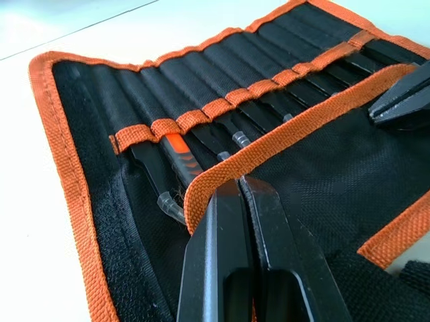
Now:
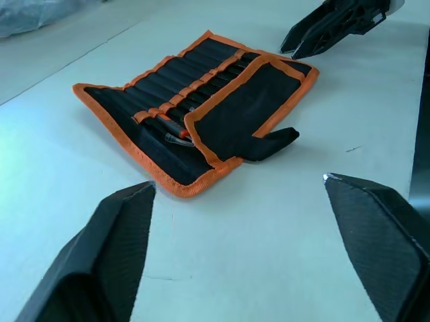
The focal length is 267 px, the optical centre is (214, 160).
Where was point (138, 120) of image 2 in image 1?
[121, 145]
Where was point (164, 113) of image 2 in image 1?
[182, 134]
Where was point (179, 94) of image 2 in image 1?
[225, 98]
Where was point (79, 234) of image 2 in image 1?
on the gripper
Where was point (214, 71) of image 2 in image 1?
[303, 68]
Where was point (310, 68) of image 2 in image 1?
out of view
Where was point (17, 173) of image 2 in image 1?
out of view
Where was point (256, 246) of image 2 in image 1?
out of view
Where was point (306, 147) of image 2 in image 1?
out of view
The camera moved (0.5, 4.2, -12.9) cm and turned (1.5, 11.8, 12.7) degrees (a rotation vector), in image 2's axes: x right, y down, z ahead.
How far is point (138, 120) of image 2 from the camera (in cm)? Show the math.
Match in image 1: (121, 145)
Lens distortion: small
Corrected for the turn = (121, 145) rotated by (-1.5, -11.8, -12.7) degrees = (54, 180)
Shift in x = 54 - 138 = -84 px
Pixels from centre = 54 - 214 = -160 px
Depth = (focal length * move right - pixels from centre * move ahead) / shift = (267 * 0.5 - (-160) * (-12.9)) / (-84) = (133.5 - 2064) / (-84) = -1930.5 / (-84) = 23.0 cm
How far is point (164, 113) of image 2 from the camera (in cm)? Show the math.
Match in image 1: (182, 134)
Lens distortion: small
Corrected for the turn = (182, 134) rotated by (-1.5, -11.8, -12.7) degrees = (120, 154)
Shift in x = 120 - 164 = -44 px
Pixels from centre = 120 - 214 = -94 px
Depth = (focal length * move right - pixels from centre * move ahead) / shift = (267 * 0.5 - (-94) * (-12.9)) / (-44) = (133.5 - 1212.6) / (-44) = -1079.1 / (-44) = 24.5 cm
